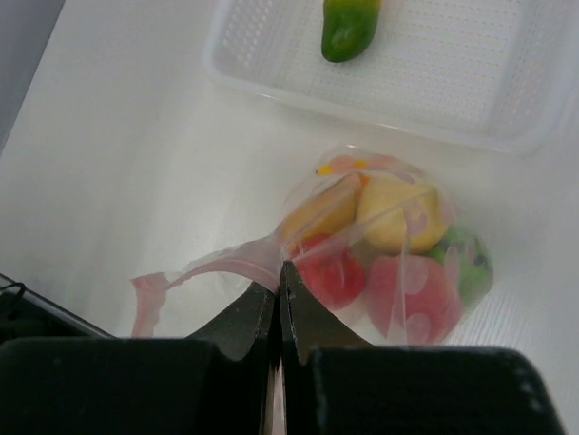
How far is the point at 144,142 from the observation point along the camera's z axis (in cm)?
53.4

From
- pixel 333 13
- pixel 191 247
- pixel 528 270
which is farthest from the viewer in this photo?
pixel 191 247

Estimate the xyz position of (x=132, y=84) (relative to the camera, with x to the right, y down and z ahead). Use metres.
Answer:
(-0.237, -0.201, 0.557)

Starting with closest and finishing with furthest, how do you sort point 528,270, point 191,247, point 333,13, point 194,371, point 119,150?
point 194,371
point 528,270
point 333,13
point 191,247
point 119,150

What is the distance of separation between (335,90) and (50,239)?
46.6cm

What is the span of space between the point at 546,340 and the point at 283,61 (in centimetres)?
43.5

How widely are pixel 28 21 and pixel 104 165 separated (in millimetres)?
332

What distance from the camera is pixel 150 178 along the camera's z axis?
20.52 inches

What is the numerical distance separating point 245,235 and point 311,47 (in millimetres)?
258

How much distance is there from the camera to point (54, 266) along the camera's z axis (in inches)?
21.38

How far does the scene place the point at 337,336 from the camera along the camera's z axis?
79mm

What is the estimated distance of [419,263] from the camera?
1.021 feet

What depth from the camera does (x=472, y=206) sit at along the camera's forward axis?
0.404 metres

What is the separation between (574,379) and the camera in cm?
35.5

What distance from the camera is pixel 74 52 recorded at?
1.971ft

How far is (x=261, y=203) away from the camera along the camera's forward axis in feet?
1.540

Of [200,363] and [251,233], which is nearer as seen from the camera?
[200,363]

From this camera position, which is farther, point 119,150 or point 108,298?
point 119,150

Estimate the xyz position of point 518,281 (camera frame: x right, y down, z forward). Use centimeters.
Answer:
(23.5, 6.5, 38.0)

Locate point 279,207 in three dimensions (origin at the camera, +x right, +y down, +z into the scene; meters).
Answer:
(-0.013, -0.012, 0.462)

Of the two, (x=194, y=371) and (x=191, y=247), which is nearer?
(x=194, y=371)

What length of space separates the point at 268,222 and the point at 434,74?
26.3cm

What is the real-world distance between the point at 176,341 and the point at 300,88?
477mm
